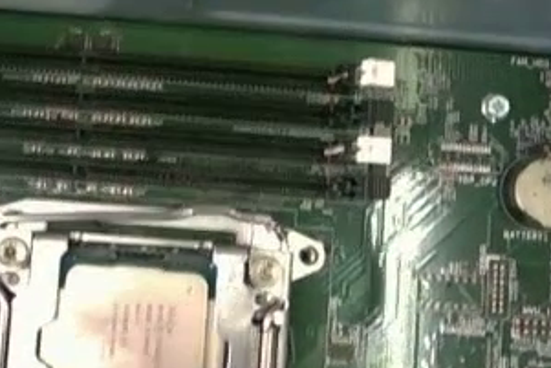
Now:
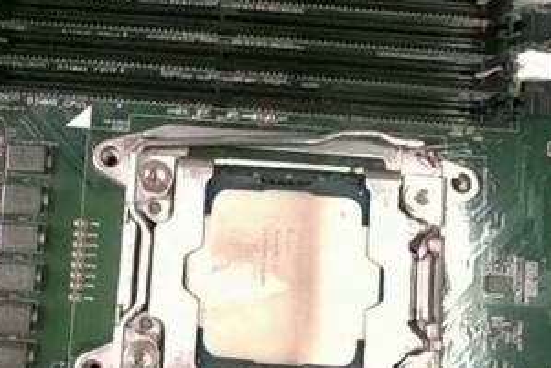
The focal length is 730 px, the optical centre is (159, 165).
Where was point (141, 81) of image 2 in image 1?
[4, 156]
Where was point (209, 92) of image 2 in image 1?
[68, 167]
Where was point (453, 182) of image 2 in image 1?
[300, 254]
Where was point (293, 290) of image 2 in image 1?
[141, 360]
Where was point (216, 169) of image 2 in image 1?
[72, 244]
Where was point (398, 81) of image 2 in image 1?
[250, 156]
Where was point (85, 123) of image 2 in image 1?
out of view
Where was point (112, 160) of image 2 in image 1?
out of view
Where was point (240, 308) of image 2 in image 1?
out of view
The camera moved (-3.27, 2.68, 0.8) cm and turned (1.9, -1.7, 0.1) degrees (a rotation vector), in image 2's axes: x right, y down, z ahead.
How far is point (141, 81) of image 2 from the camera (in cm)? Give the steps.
In image 1: (4, 156)
Lens distortion: small
With the camera's turn undone = (4, 156) rotated by (-1.9, 1.7, -0.1) degrees = (26, 180)
Disparity in x = 26 - 141 = -115 px
Pixels from centre = 26 - 159 = -133 px
Depth = (focal length * move right - pixels from centre * move ahead) / disparity = (730 * (-3.27) - (-133) * 0.8) / (-115) = (-2387.1 - (-106.4)) / (-115) = -2280.7 / (-115) = 19.8 cm
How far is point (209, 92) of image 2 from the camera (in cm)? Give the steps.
In image 1: (68, 167)
Lens distortion: small
With the camera's turn undone = (68, 167) rotated by (-1.9, 1.7, -0.1) degrees = (90, 191)
Disparity in x = 90 - 209 = -119 px
Pixels from centre = 90 - 159 = -69 px
Depth = (focal length * move right - pixels from centre * move ahead) / disparity = (730 * (-3.27) - (-69) * 0.8) / (-119) = (-2387.1 - (-55.2)) / (-119) = -2331.9 / (-119) = 19.6 cm
